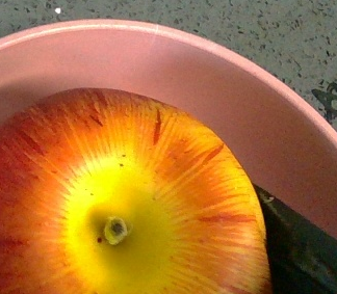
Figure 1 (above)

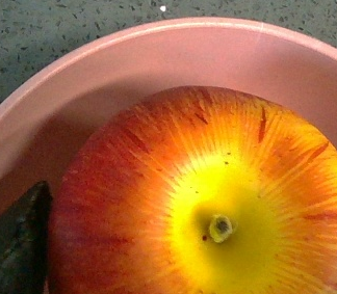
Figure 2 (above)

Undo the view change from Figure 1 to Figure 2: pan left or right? right
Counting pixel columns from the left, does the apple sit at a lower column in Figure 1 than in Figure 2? yes
